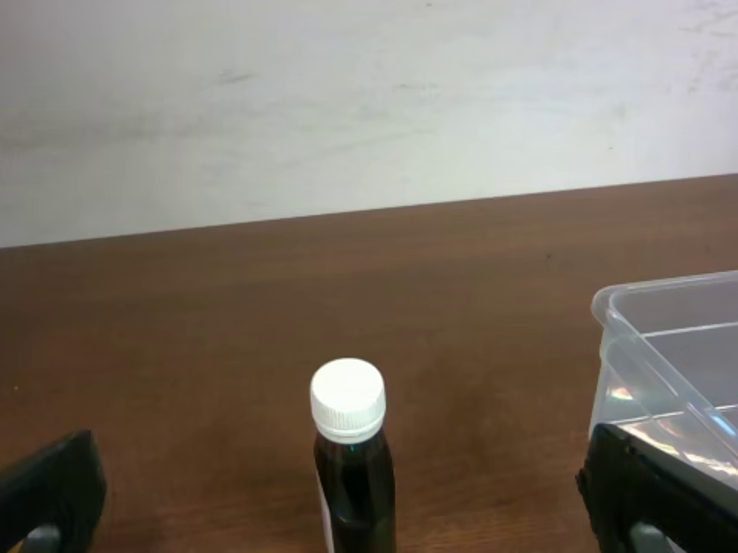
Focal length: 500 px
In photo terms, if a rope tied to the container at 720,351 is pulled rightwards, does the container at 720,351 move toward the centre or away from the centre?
Away from the centre
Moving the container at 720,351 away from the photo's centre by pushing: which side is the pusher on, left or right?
Left
